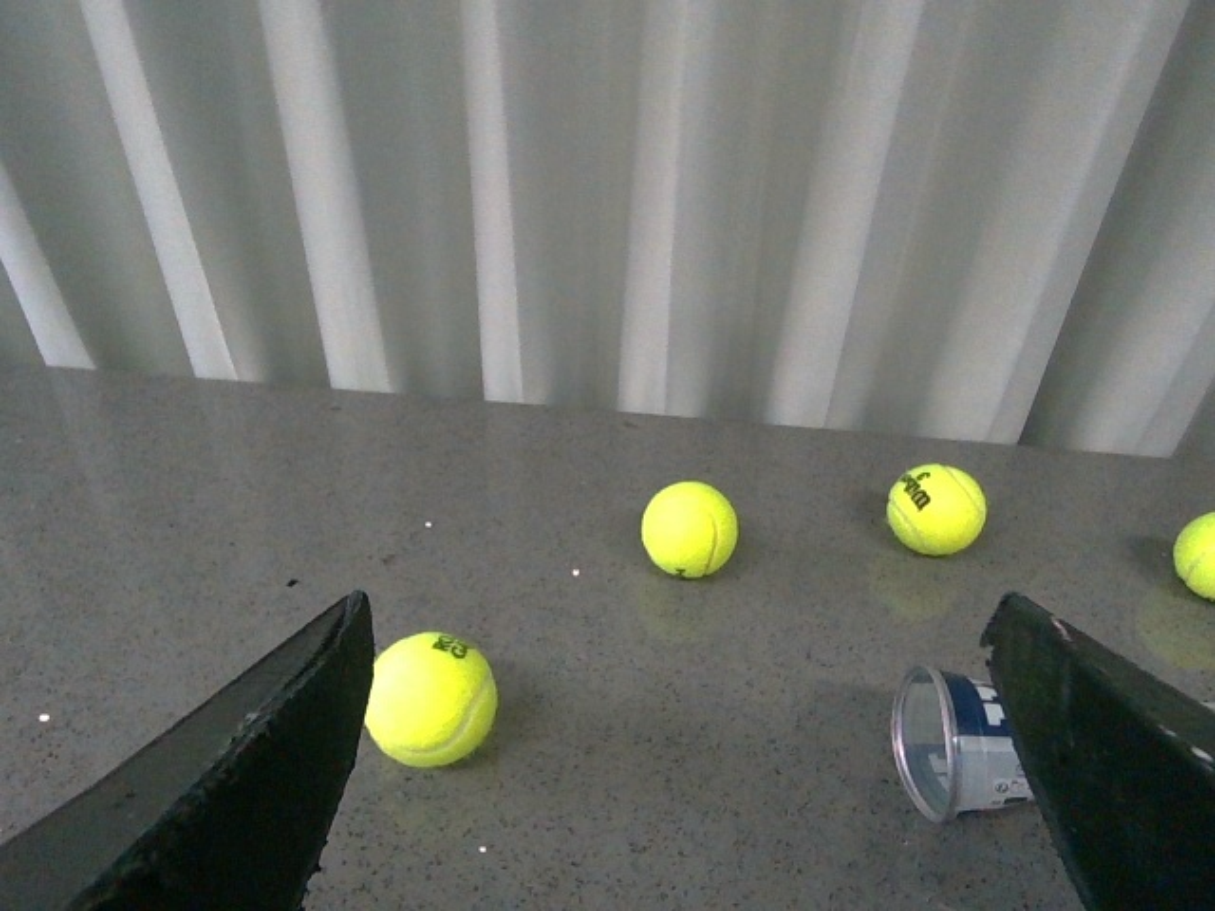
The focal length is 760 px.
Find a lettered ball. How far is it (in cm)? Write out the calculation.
Location: (938, 503)
Endpoints: (936, 464), (936, 555)
Apparent span = 555 − 464 = 91 px
Actual span ≈ 6.7 cm
Distance from the camera = focal length × actual span ÷ apparent span = 760 × 6.7 ÷ 91 = 56.0 cm
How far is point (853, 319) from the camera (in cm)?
67.1
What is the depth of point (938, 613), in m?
0.516
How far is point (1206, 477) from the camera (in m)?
0.700
